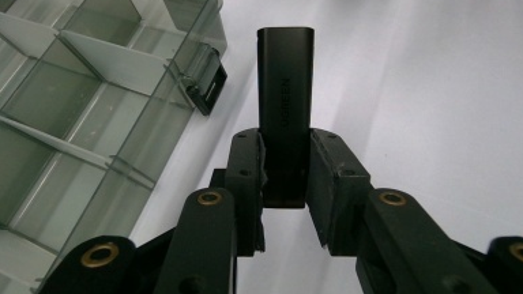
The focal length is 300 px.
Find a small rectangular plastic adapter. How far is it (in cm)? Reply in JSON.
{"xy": [286, 106], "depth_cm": 8.9}
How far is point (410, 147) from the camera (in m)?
0.150
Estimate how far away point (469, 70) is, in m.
0.163
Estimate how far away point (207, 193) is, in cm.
7.1
